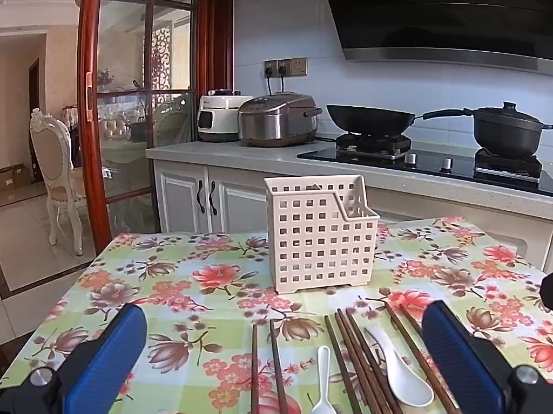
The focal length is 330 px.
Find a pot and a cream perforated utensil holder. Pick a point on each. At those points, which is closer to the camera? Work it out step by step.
Pot: at (503, 131), depth ≈ 77.6 cm
Cream perforated utensil holder: at (320, 219), depth ≈ 43.2 cm
Comparison: 43.2 < 77.6
Answer: cream perforated utensil holder
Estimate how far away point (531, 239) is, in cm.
63.4
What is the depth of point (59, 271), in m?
1.923
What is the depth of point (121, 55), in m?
1.344
